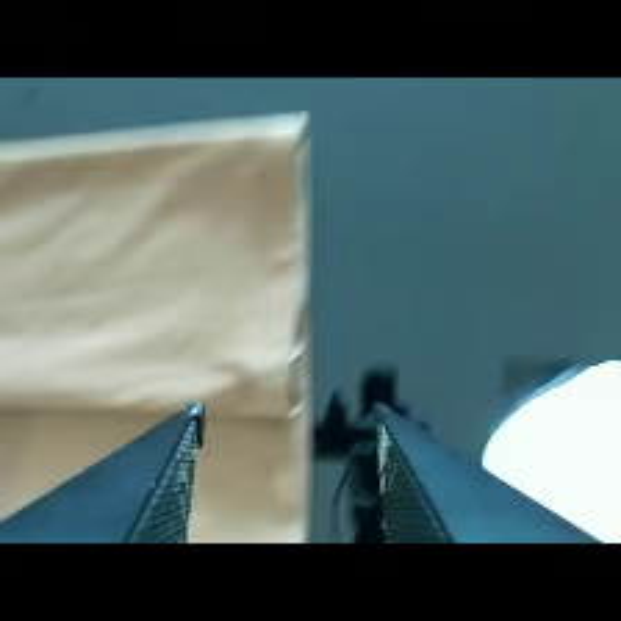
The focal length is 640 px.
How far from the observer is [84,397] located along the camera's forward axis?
43.3cm

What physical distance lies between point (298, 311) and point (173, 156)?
0.141 m

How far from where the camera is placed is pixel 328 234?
1.401ft

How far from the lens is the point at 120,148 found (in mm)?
447

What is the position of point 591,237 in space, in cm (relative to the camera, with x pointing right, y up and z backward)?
(20.6, 6.9, -40.8)

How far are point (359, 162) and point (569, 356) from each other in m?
0.186

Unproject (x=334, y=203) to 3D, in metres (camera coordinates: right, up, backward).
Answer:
(0.043, 0.095, -0.428)

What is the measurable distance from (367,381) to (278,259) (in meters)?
0.100

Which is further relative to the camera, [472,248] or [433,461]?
[472,248]

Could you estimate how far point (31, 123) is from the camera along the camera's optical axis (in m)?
0.456

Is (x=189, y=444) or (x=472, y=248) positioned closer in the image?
(x=189, y=444)

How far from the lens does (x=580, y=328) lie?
40.6 centimetres

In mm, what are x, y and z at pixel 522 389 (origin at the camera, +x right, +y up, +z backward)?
(161, -29, -407)

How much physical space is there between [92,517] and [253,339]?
311mm

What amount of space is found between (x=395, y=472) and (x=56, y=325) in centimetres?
34.8

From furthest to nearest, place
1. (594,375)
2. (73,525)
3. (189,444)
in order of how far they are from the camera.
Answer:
(594,375) → (189,444) → (73,525)

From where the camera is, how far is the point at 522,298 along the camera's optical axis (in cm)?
41.1

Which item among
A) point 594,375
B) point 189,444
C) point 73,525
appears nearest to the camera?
point 73,525

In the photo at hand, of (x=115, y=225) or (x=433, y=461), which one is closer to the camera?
(x=433, y=461)

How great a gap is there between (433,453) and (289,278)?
29.7 cm

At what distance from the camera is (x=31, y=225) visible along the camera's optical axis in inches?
17.71

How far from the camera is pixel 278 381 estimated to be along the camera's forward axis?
1.329 ft

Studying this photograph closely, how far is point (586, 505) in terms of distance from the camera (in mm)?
397
